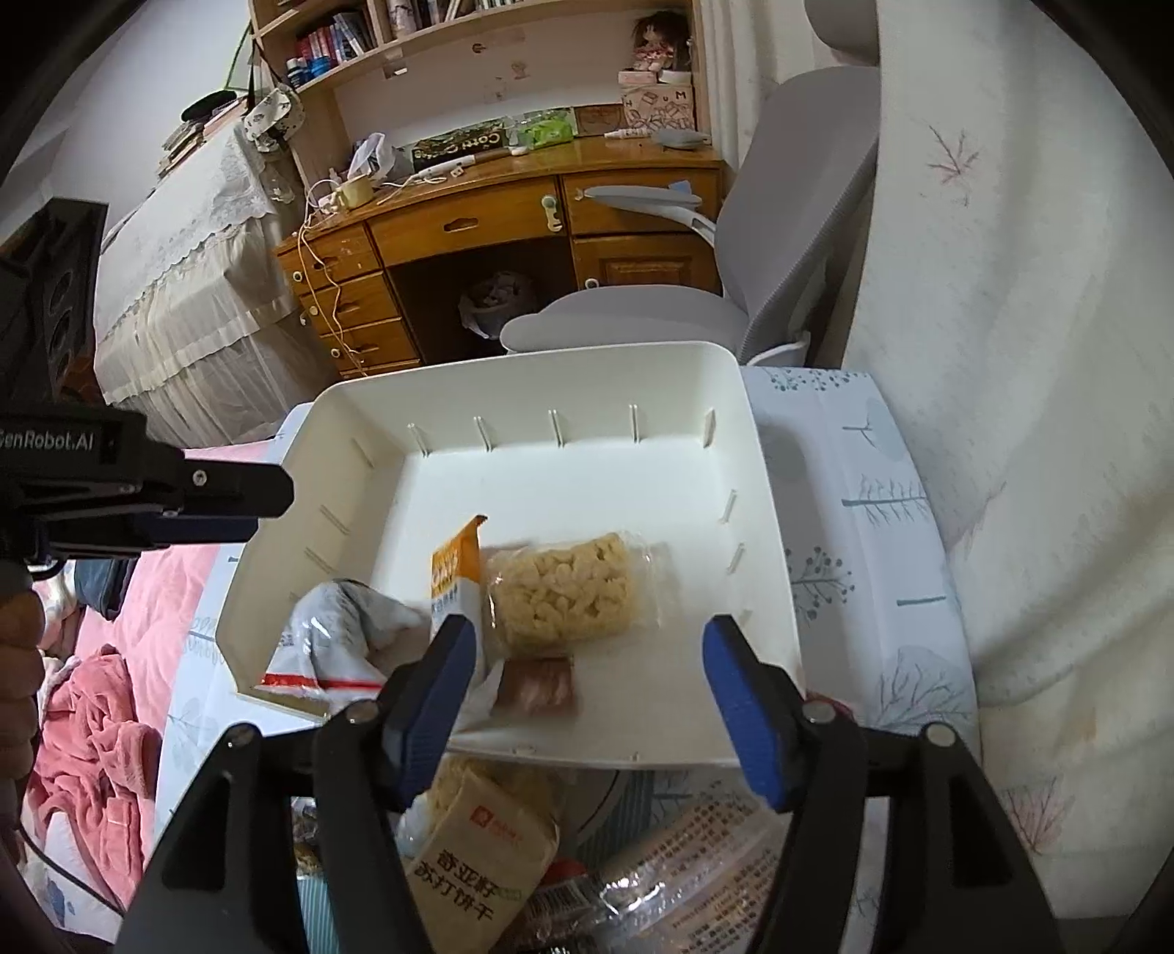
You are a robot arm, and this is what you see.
Suppose the beige cracker packet at pixel (478, 859) and the puffed rice packet at pixel (566, 595) were shifted, keeping their distances from the camera, so it looked straight through both. Which would be at the back, the beige cracker packet at pixel (478, 859) or the puffed rice packet at pixel (566, 595)? The puffed rice packet
If the lens is focused on the beige cracker packet at pixel (478, 859), should I tell the photographer to turn the focus farther or nearer to sharpen the puffed rice packet at pixel (566, 595)? Farther
